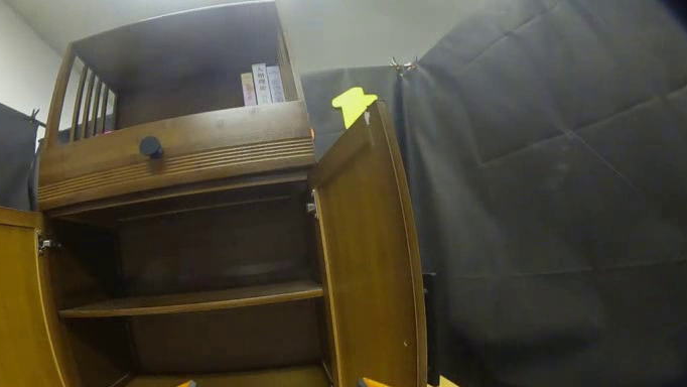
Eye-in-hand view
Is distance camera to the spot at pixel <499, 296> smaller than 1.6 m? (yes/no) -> Yes.
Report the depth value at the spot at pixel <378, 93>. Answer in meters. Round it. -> Approx. 1.39 m.
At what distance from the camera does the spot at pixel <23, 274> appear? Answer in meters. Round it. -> Approx. 0.37 m.
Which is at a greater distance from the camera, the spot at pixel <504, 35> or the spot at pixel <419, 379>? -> The spot at pixel <504, 35>.
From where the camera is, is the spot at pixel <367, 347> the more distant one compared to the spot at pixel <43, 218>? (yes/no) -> No.
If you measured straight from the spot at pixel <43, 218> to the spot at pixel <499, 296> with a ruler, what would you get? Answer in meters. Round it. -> Approx. 1.19 m.
